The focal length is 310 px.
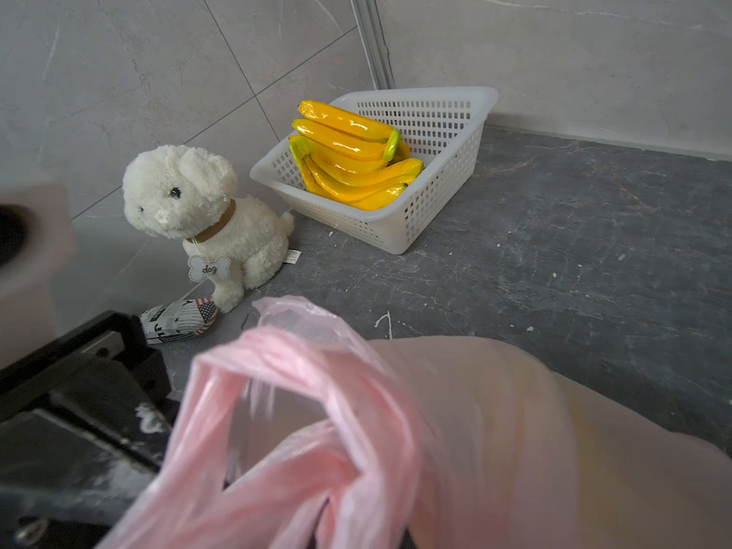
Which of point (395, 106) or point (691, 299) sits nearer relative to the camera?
point (691, 299)

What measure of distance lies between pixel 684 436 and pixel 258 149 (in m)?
0.685

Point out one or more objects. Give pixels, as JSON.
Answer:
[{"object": "bunched handle", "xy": [304, 427]}]

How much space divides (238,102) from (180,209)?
286 millimetres

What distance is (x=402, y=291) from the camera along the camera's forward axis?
1.287 feet

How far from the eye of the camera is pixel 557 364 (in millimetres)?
278

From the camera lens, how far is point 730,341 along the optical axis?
24.4 centimetres

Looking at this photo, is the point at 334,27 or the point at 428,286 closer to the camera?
the point at 428,286

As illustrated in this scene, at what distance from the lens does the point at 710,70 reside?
0.338 metres

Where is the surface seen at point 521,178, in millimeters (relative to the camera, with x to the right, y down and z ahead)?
(223, -129, 440)

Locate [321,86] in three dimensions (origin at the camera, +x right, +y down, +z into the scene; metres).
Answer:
(-0.094, -0.368, 0.644)

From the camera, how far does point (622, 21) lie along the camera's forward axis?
36.6 centimetres

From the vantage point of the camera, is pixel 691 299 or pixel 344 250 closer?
pixel 691 299

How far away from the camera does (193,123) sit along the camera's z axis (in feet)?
1.754

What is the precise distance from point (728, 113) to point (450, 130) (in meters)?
0.309

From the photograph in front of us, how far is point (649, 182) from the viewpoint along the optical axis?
360 mm

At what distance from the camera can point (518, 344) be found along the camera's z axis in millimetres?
301

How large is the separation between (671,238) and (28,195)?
456 mm
